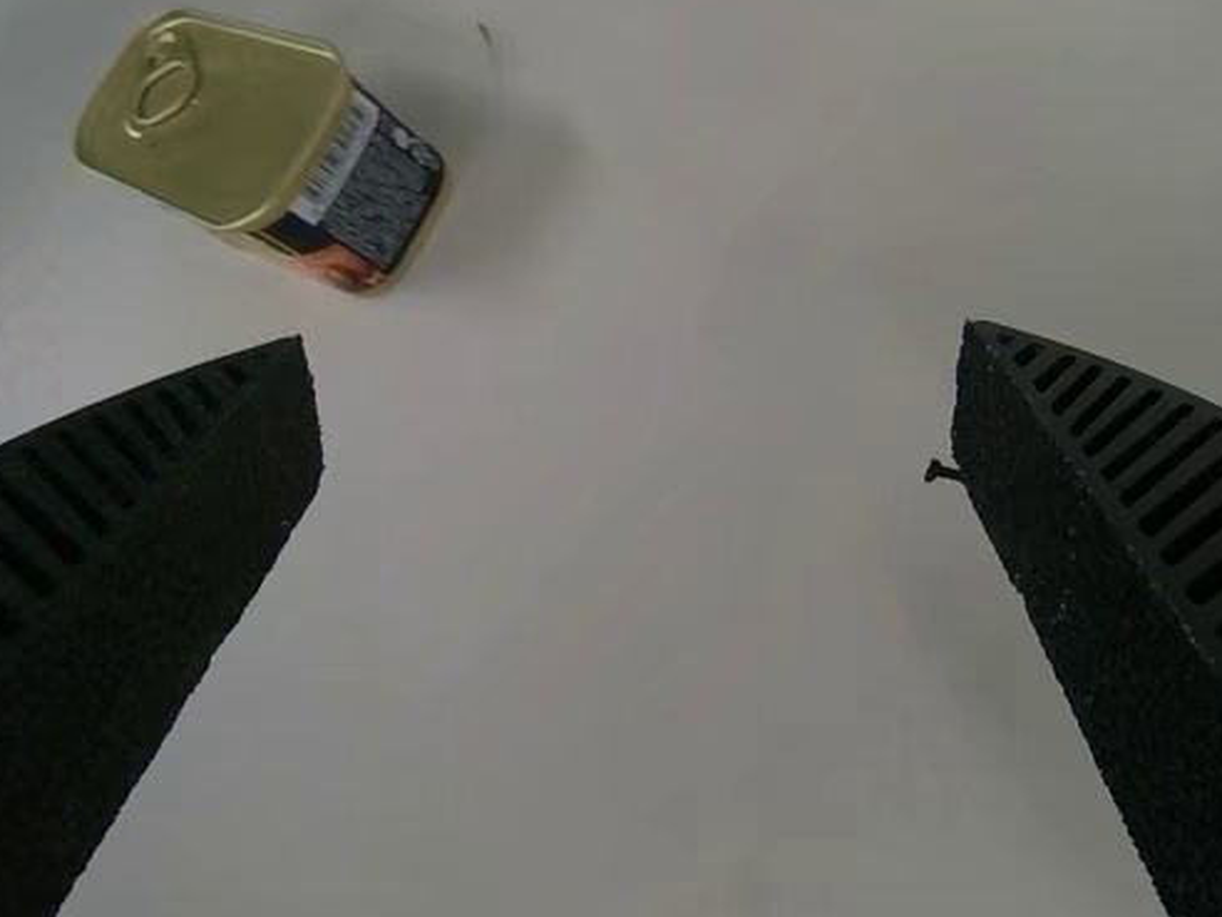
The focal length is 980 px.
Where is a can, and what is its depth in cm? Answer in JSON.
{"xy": [237, 123], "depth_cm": 26.1}
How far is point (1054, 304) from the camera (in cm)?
20.1
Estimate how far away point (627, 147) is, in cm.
26.5
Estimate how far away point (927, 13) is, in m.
0.24
